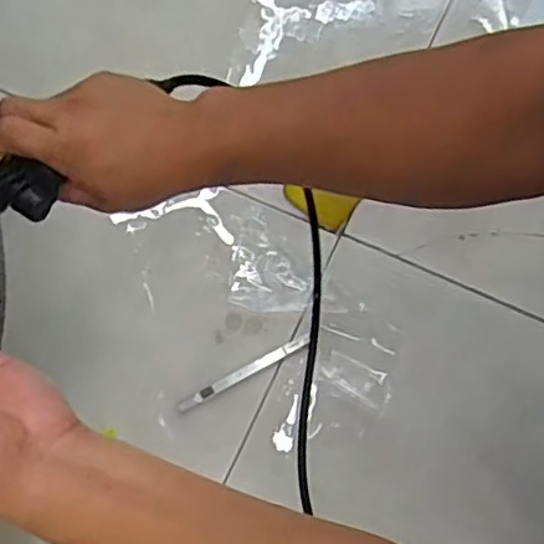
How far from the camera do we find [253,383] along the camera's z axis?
2.334 feet

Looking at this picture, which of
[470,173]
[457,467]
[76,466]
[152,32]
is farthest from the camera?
[152,32]

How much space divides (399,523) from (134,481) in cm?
39.9

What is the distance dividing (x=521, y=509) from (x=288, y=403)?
0.243 m

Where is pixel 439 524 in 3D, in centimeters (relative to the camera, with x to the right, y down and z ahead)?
(16.0, 24.2, 66.4)

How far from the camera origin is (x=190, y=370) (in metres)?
0.710

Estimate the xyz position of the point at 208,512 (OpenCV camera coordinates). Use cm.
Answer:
(-3.0, 11.2, 32.1)

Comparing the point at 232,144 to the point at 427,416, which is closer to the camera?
the point at 232,144

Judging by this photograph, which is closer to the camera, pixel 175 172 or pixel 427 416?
pixel 175 172

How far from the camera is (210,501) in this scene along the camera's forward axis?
1.080 feet

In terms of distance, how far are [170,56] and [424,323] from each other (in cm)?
41.5

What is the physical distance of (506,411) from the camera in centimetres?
70.3

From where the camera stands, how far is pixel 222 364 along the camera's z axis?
71.1 centimetres

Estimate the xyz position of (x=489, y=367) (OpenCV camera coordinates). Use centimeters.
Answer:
(21.7, 9.7, 71.7)

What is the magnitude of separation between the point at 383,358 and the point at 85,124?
397 millimetres

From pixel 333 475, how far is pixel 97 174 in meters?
0.383

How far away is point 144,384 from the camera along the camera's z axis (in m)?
0.705

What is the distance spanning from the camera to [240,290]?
734 mm

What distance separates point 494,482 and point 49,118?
0.515 m

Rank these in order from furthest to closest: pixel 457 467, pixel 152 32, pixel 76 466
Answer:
pixel 152 32
pixel 457 467
pixel 76 466

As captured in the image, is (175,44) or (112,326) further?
(175,44)

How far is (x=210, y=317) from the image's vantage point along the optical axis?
72.5cm

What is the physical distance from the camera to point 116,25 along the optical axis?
831 mm
